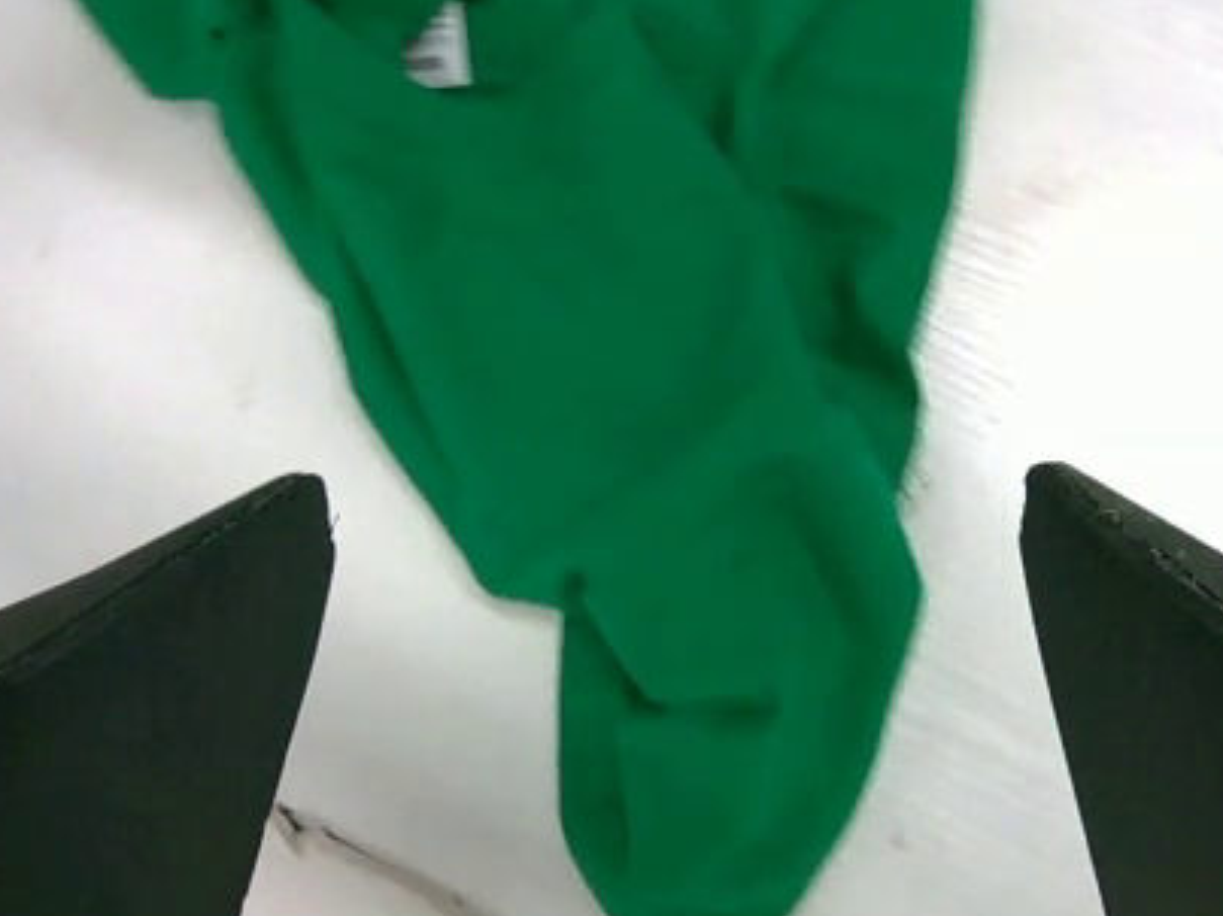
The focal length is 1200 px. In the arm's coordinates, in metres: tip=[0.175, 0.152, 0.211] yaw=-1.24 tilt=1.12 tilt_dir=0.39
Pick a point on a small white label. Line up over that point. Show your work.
Small white label: at (438, 56)
Going straight down, the gripper lands at: (771, 562)
Error right in the image ≈ -0.098 m
Error up in the image ≈ 0.151 m
Image right, in the arm's axes = (cos(yaw), sin(yaw)) = (cos(-1.24), sin(-1.24)) = (0.325, -0.946)
Image up, in the arm's axes = (-sin(yaw), cos(yaw)) = (0.946, 0.325)
Move = error right × image right + error up × image up = -0.098 × (0.325, -0.946) + 0.151 × (0.946, 0.325) = (0.111, 0.142) m
Target = tip + move = (0.175, 0.152) + (0.111, 0.142) = (0.286, 0.294) m
Length of the move = √(0.111² + 0.142²) = 0.180 m
Lined up before moving (within 0.02 m)? 0.180 ≥ 0.02, so no
